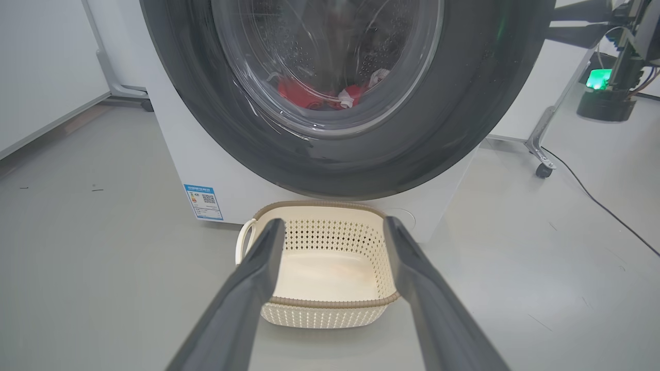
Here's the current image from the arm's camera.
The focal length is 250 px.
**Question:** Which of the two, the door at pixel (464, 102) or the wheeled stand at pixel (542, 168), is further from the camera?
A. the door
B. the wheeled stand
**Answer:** B

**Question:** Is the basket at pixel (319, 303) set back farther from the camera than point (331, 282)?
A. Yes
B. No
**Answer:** B

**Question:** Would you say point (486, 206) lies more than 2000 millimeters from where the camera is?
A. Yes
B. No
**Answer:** B

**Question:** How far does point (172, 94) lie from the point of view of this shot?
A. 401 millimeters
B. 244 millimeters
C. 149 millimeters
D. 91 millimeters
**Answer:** A

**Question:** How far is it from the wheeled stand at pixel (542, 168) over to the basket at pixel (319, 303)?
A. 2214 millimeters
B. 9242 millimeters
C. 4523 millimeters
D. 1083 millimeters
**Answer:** D

